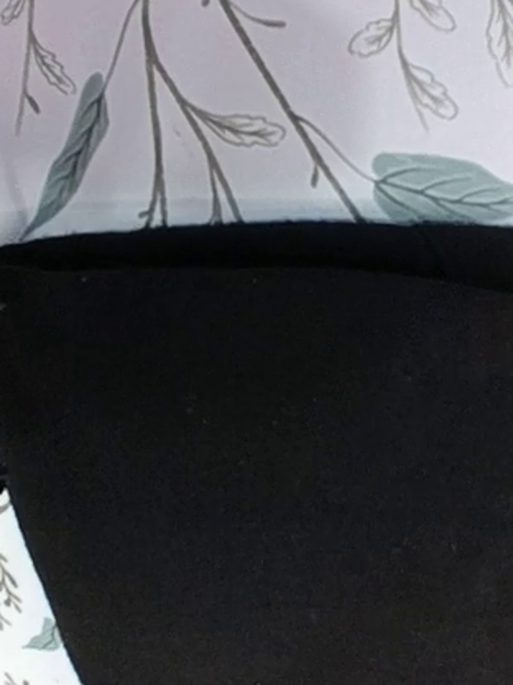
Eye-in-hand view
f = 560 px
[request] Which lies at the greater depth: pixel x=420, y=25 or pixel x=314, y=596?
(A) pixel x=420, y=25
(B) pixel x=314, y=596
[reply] (B)
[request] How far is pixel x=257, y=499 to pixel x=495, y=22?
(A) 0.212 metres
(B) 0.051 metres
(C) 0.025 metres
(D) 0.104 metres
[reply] (D)
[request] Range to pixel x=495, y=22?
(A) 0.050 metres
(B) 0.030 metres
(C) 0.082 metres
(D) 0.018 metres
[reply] (C)
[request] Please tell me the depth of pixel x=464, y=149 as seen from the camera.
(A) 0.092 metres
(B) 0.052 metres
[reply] (A)
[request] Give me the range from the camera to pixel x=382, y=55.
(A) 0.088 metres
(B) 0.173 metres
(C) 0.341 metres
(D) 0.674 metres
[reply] (A)
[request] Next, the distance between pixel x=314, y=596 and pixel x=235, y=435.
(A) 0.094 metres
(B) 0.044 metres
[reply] (B)
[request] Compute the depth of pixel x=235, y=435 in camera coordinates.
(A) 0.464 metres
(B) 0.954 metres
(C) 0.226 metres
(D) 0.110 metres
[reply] (D)
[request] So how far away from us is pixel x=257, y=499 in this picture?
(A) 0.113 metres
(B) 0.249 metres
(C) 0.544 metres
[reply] (A)
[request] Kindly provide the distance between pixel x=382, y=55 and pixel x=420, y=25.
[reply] 0.009 metres
